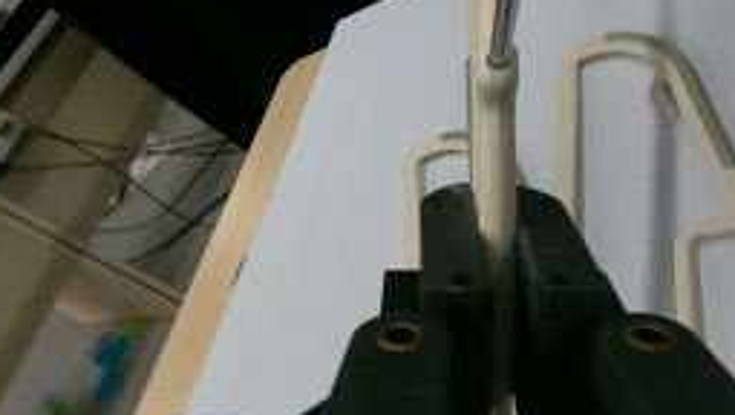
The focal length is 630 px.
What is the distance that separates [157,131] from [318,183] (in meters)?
1.565

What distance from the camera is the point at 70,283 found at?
5.880ft

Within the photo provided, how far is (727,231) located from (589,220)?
0.063 metres

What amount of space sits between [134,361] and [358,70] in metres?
1.638

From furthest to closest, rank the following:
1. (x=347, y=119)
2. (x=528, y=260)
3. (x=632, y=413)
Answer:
1. (x=347, y=119)
2. (x=528, y=260)
3. (x=632, y=413)

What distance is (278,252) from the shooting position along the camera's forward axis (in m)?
0.447

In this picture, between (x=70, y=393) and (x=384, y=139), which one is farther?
(x=70, y=393)

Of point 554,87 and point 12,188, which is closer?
point 554,87

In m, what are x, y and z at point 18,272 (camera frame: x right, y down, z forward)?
(-0.828, 0.154, 1.587)

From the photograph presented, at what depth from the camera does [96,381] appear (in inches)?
77.64

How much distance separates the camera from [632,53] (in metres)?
0.321

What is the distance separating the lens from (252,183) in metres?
0.574

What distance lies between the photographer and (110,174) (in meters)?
1.774

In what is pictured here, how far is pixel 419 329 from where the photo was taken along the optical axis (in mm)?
73

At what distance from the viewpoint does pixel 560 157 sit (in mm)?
320

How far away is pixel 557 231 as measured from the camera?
0.296ft

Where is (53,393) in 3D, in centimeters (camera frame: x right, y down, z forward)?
(-96.8, 57.8, 205.9)

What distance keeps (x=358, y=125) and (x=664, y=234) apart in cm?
26.0

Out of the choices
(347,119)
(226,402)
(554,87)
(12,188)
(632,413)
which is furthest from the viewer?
(12,188)

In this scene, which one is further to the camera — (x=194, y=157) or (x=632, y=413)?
(x=194, y=157)

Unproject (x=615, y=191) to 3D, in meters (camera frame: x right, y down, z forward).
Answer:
(0.118, -0.008, 0.286)

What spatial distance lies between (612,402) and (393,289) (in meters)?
0.037

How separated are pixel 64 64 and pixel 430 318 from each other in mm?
1883
